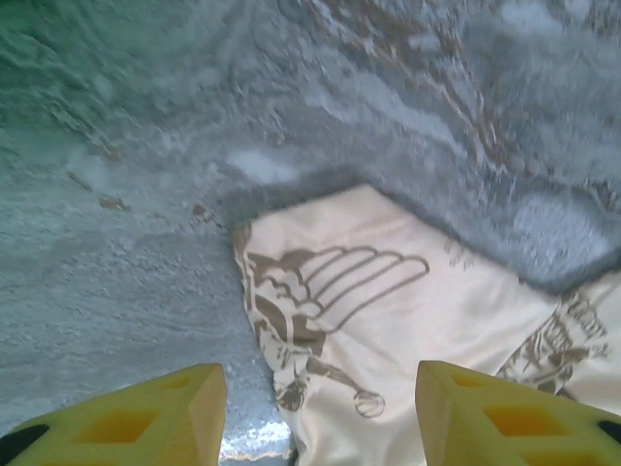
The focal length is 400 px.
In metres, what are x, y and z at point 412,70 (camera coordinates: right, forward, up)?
(0.048, 0.188, 0.076)

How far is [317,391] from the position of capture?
194 millimetres

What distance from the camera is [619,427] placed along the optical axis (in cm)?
6.1

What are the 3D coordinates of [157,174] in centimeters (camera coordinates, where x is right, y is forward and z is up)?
(-6.3, 16.4, 2.4)

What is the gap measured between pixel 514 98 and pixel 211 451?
8.22 inches

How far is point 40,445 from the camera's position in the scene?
0.195 feet

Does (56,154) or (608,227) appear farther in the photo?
(608,227)

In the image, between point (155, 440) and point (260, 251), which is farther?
point (260, 251)

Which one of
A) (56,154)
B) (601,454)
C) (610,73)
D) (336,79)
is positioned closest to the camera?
(601,454)

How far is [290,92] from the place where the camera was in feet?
0.57

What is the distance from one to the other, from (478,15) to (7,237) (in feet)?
0.75

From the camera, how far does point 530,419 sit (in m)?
0.07

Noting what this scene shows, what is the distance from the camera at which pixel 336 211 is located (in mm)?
181

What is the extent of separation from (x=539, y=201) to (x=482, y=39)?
0.09 m

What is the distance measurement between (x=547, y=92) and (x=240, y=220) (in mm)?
173

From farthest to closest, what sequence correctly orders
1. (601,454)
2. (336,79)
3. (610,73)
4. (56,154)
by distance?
(610,73) > (336,79) > (56,154) > (601,454)

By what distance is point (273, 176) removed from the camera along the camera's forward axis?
17.7 cm

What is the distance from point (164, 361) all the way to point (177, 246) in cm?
5.1

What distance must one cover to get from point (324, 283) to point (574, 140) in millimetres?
160

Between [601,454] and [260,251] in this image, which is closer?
[601,454]

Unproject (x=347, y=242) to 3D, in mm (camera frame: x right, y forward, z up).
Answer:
(17, 185, -4)

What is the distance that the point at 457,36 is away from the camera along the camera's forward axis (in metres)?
0.19

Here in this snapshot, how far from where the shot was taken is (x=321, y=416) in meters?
0.20
